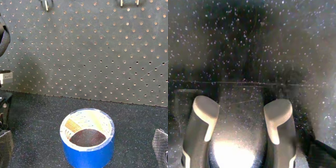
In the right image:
<question>To aim the TCP right at the pliers located at <204, 123>, is that up or down in the image?
Options: up | down</question>
<answer>up</answer>
<question>What is the lateral distance, with direction, from the gripper tips to the pliers located at <204, 123>?</question>
<answer>0.4 inches to the left.</answer>
<question>How much distance separates the camera from the pliers located at <204, 123>?
Options: 3.0 inches | 5.2 inches</question>
<answer>3.0 inches</answer>
